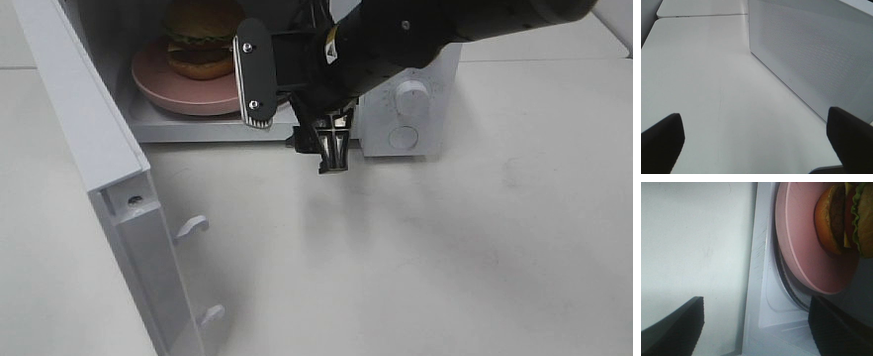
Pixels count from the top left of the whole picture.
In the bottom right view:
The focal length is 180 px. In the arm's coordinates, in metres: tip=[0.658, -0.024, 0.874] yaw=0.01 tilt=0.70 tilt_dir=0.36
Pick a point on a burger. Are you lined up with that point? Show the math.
Burger: pixel (840, 218)
Spot straight below the gripper: (690, 276)
Error right in the image ~ 0.175 m
Error up in the image ~ 0.073 m
Image right, in the arm's axes = (cos(yaw), sin(yaw)) = (cos(0.01), sin(0.01)) = (1.000, 0.010)
Image up, in the arm's axes = (-sin(yaw), cos(yaw)) = (-0.010, 1.000)
Move = error right * image right + error up * image up = 0.175 * (1.000, 0.010) + 0.073 * (-0.010, 1.000) = (0.174, 0.075) m
New position = tip + move = (0.658, -0.024) + (0.174, 0.075) = (0.832, 0.051) m
Distance to move = sqrt(0.174**2 + 0.075**2) = 0.189 m
Lined up (within 0.02 m)? 0.189 >= 0.02, so no
